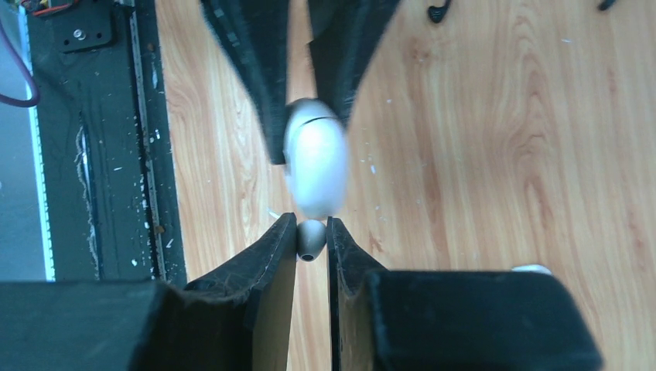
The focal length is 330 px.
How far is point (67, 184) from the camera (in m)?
0.370
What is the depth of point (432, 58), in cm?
32.9
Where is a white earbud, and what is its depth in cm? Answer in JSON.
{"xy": [315, 133], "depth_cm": 12.9}
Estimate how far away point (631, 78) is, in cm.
30.6
